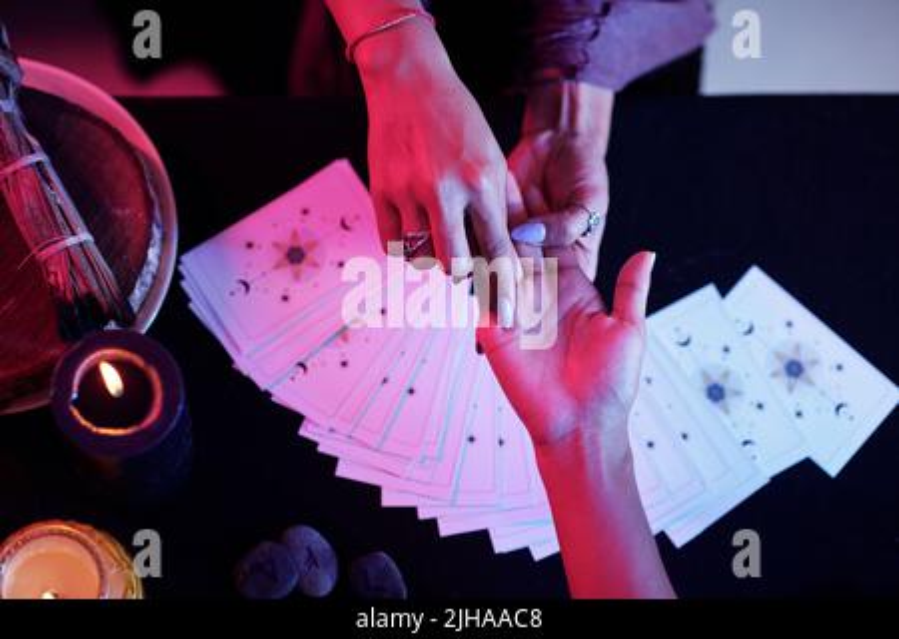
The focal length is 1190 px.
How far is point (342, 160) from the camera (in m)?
0.787
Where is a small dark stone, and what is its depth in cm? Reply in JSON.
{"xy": [312, 560], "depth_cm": 70.7}
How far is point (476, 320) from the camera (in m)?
0.766
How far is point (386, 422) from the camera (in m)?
0.741
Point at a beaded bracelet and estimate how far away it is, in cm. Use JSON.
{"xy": [384, 28], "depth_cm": 73.5}
